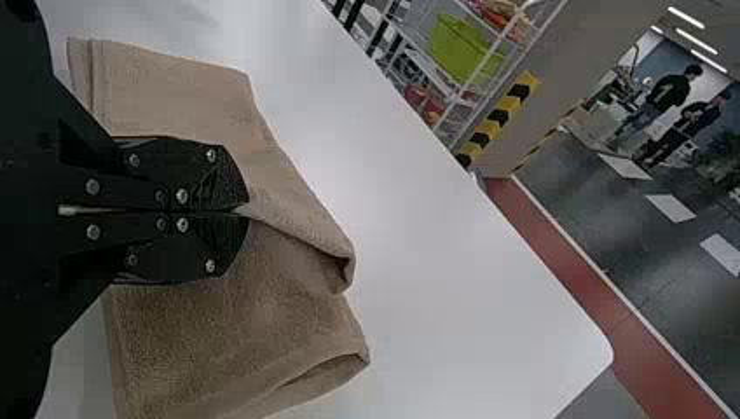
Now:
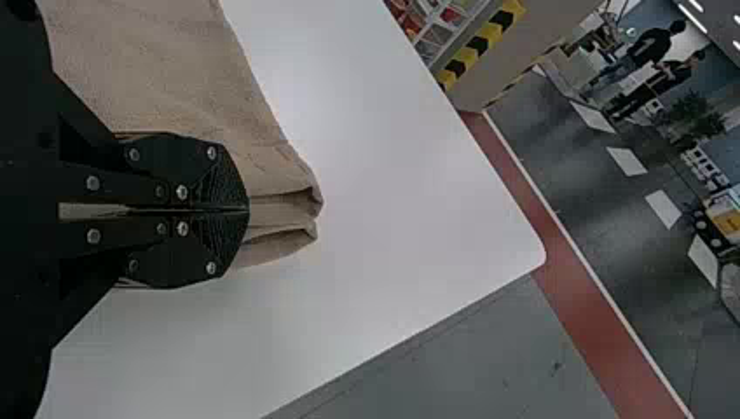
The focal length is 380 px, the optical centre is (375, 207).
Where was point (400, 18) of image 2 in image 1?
[422, 102]
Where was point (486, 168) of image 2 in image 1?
[535, 263]
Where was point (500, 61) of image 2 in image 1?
[522, 129]
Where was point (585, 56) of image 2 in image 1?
[605, 109]
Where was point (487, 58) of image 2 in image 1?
[509, 127]
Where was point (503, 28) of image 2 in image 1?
[521, 99]
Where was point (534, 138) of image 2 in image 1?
[566, 194]
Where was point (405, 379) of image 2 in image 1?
out of view
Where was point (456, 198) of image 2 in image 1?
[512, 303]
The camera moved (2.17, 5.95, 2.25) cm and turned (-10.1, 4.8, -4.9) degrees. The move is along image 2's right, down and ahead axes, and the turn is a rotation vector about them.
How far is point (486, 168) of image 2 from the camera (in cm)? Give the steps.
Same point in image 1: (535, 263)
Lens distortion: small
Without the rotation = (535, 263) rotated by (10.1, -4.8, 4.9) degrees = (495, 207)
Disparity in y = 207 − 168 = 39 px
Pixels from centre = 207 − 207 = 0 px
Depth = (focal length × move down − pixels from centre × move ahead) ÷ disparity = (380 × 5.95 − 0 × 2.25) ÷ 39 = (2261 − 0) ÷ 39 = 2261 ÷ 39 = 58.0 cm
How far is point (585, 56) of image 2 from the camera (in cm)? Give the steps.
Same point in image 1: (605, 109)
Lens distortion: small
Without the rotation = (605, 109) rotated by (10.1, -4.8, 4.9) degrees = (585, 60)
Disparity in y = 60 − 56 = 4 px, too small to triangulate
Estimated depth ≈ 641.4 cm
